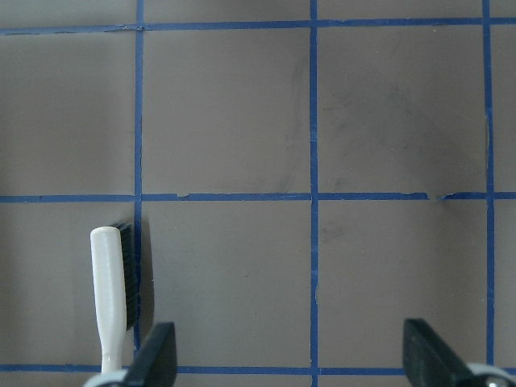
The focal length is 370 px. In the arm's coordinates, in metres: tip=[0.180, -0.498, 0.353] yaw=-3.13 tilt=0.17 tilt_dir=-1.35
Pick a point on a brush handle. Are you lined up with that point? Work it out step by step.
Brush handle: at (106, 245)
Spot straight below the gripper: (279, 253)
Offset right in the picture ≈ -0.214 m
Offset up in the picture ≈ 0.018 m
Picture right, in the arm's axes = (cos(yaw), sin(yaw)) = (cos(-3.13), sin(-3.13)) = (-1.000, -0.012)
Picture up, in the arm's axes = (-sin(yaw), cos(yaw)) = (0.012, -1.000)
Move = offset right * picture right + offset up * picture up = -0.214 * (-1.000, -0.012) + 0.018 * (0.012, -1.000) = (0.214, -0.015) m
Target = tip + move = (0.180, -0.498) + (0.214, -0.015) = (0.394, -0.513) m
Distance to move = sqrt(0.214^2 + (-0.015)^2) = 0.215 m
Lined up (within 0.02 m)? 0.215 >= 0.02, so no
